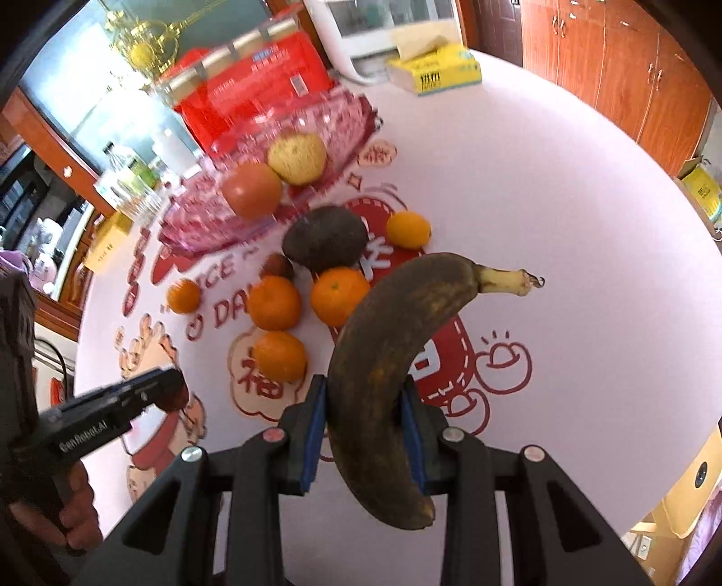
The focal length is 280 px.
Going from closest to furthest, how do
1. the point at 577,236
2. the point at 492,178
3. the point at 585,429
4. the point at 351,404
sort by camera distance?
the point at 351,404 → the point at 585,429 → the point at 577,236 → the point at 492,178

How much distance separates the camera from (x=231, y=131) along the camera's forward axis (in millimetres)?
309

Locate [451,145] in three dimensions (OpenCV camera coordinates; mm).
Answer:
(105, -194, 269)

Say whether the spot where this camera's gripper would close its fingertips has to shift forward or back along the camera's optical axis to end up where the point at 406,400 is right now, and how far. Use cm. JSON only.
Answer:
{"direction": "back", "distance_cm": 2.8}

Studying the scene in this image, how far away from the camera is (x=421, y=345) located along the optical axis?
0.367 feet

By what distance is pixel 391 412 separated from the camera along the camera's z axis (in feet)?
0.345

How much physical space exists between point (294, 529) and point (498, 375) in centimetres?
19.5

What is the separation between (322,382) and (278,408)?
11.5 cm

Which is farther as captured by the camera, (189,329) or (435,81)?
(435,81)

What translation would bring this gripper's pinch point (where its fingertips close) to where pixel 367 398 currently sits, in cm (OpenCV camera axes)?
(0.1, -0.2, -2.6)

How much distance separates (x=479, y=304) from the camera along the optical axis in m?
0.194

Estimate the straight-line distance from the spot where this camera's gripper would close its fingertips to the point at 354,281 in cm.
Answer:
8.6

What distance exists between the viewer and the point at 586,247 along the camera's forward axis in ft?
0.598

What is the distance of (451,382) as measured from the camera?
179 millimetres

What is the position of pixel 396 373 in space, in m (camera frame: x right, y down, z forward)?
(0.014, 0.025, 0.108)

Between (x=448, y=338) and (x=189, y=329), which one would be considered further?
(x=189, y=329)

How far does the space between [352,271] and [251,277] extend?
0.127 metres

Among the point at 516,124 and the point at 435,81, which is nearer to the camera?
the point at 516,124

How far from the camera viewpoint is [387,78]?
15.08 inches

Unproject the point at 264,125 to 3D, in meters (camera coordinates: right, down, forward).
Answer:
(-0.142, -0.268, 0.315)

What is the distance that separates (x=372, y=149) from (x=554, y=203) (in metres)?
0.219

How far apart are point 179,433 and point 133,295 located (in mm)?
272

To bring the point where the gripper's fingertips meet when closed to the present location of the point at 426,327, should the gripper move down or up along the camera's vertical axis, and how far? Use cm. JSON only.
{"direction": "up", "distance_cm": 3.0}

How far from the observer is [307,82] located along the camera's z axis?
0.381 m

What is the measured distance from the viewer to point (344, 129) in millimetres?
271

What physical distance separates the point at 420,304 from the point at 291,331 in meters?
0.147

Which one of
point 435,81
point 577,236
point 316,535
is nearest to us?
point 316,535
